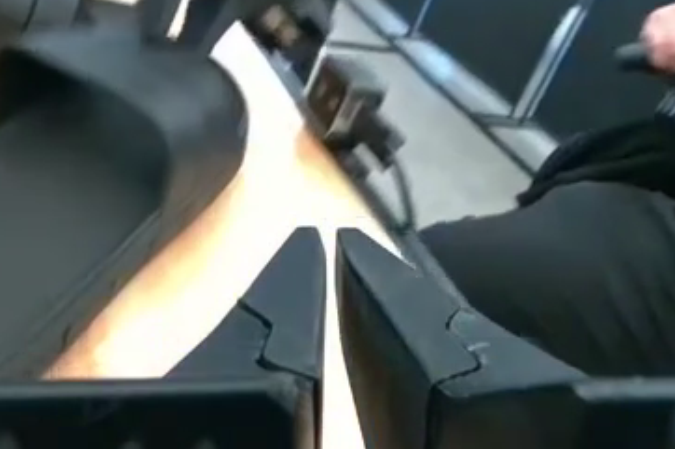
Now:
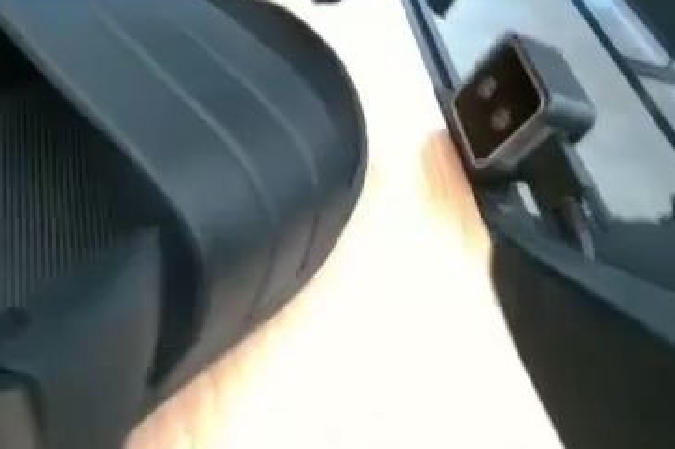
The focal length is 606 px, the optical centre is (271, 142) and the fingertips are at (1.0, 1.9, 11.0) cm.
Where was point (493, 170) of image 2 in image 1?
[335, 135]
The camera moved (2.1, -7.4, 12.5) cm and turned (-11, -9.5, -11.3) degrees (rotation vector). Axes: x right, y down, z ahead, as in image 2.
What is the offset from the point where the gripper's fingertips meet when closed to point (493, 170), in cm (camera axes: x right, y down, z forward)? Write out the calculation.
In image 1: (335, 135)
Lens distortion: small
Corrected for the turn = (335, 135) rotated by (11, 9.5, 11.3) degrees = (453, 39)
Parallax in y = 39 - 170 = -131 px
Pixels from centre = 39 - 142 = -103 px
Depth = (focal length * move down - pixels from centre * move ahead) / parallax = (606 * (-7.4) - (-103) * 12.5) / (-131) = (-4484.4 - (-1287.5)) / (-131) = -3196.9 / (-131) = 24.4 cm
Right of the camera = (x - centre x) * depth / focal length = (493 - 271) * 24.4 / 606 = 8.9 cm
Down from the camera = (y - centre y) * depth / focal length = (170 - 142) * 24.4 / 606 = 1.1 cm
Offset = (right, down, depth) - fingertips = (8.9, 1.1, 24.4) - (1.0, 1.9, 11.0) = (7.9, -0.8, 13.4) cm
Would closing now pinch that exact spot? no
